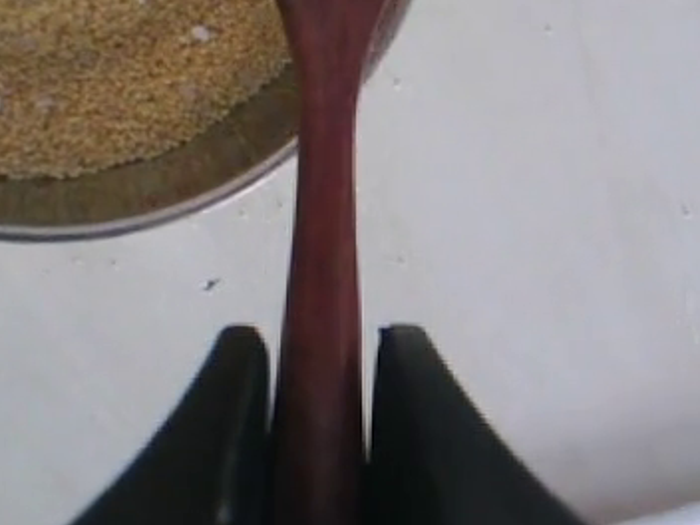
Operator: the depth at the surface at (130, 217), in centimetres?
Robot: 17.6 centimetres
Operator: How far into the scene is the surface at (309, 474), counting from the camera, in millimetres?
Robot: 99 millimetres
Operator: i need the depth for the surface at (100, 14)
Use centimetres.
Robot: 18.7 centimetres
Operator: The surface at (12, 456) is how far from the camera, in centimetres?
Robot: 24.9 centimetres
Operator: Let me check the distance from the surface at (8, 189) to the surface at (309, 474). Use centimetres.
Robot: 10.7 centimetres
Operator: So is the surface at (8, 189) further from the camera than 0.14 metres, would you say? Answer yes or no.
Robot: yes
